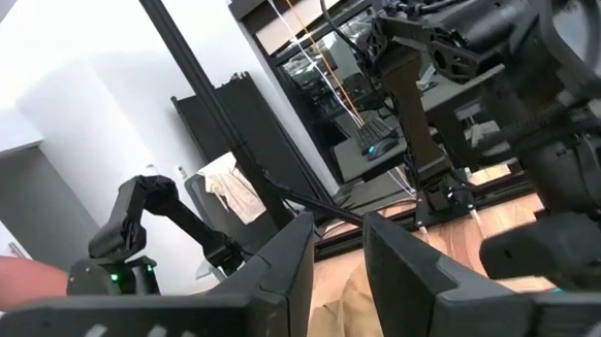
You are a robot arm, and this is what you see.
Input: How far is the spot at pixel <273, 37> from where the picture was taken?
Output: 355.3cm
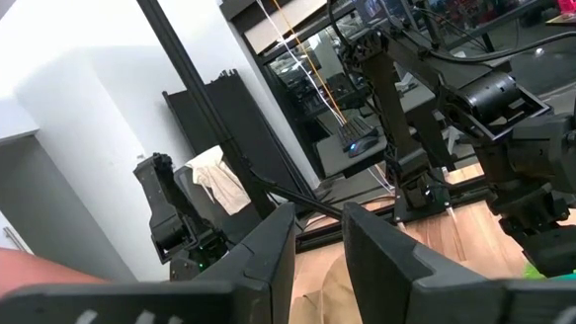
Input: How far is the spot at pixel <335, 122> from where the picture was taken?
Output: 363.7cm
